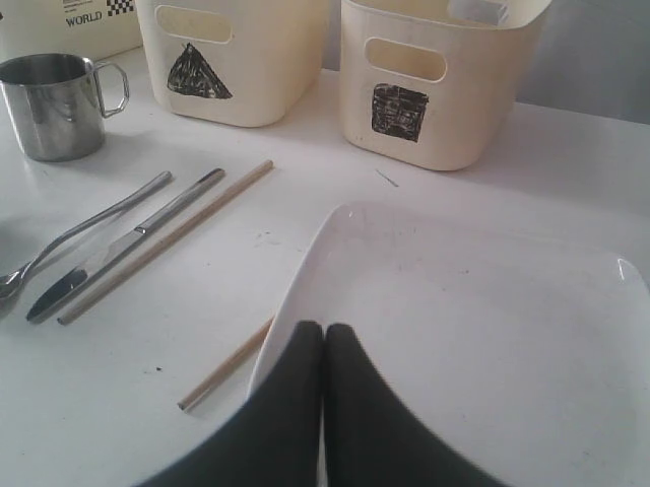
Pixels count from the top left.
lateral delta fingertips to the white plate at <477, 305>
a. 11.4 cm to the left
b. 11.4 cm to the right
b
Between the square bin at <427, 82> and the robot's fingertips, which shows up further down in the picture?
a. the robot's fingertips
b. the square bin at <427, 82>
a
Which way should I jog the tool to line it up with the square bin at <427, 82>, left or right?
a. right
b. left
a
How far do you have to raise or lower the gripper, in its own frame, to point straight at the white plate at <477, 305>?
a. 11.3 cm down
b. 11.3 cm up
a
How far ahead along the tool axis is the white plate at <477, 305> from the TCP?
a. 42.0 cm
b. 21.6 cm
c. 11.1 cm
b
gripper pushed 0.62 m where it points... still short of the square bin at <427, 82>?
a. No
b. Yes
a
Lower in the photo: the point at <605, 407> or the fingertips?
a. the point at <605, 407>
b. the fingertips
a
